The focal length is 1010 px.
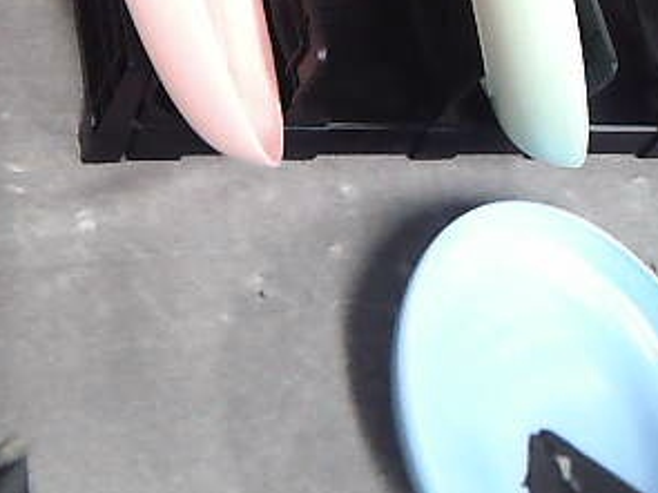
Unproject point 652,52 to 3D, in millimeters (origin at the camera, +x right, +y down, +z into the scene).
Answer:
(168, -101, 536)

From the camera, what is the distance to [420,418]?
423mm

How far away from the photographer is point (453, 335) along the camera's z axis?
0.455 meters

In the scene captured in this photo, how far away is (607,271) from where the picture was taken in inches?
19.17

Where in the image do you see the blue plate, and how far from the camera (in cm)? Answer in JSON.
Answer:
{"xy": [578, 402], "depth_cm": 46.7}

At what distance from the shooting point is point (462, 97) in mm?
446

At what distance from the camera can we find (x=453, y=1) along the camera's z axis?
0.443m

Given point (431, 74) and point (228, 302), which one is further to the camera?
point (431, 74)

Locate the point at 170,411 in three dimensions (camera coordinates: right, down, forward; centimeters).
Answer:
(-6.1, 6.4, 39.0)

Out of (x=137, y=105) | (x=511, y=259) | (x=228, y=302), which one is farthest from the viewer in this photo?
(x=511, y=259)

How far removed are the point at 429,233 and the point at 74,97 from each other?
0.171m

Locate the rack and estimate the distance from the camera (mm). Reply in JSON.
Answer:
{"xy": [353, 114], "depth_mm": 456}

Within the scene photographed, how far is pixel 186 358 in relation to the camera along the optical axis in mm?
401

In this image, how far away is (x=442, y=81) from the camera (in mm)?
454

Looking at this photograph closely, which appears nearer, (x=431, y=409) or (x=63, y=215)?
(x=63, y=215)

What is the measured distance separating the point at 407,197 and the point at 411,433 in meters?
0.115

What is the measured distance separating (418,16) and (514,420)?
18.9cm

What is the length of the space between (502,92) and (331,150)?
0.327 ft

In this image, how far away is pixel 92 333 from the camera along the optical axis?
38.8cm
